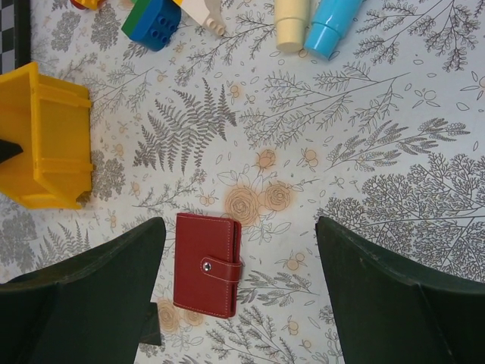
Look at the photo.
**Question:** The cream cylinder: still ahead of the fingertips after they advance 0.4 m in the direction they face? True or false?
**Answer:** false

**Question:** What distance along the pointing axis separates the jaws from the yellow bin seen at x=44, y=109, in meters? No need to be exact. Tell me briefly.
**Answer:** About 0.23 m.

**Question:** What side-to-side motion aligns the claw with the yellow bin, in meters? No need to be exact. Tell me briefly.
**Answer:** I'd say 0.25 m left.

**Question:** How should I move, left or right, to get my gripper in line with the cream cylinder? Tell me briefly.
**Answer:** Right.

